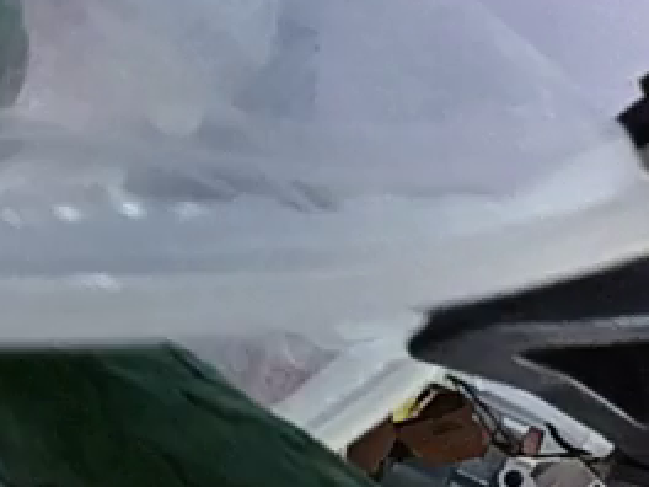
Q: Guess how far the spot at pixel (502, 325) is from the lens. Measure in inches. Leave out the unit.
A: 3.8
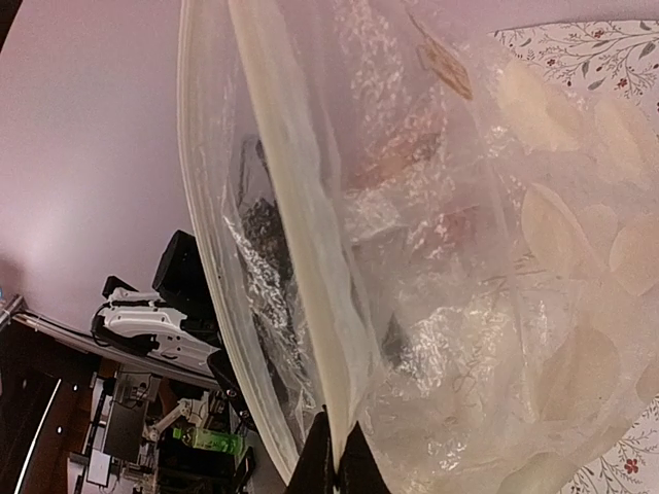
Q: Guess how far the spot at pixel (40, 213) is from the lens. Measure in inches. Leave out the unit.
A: 23.8
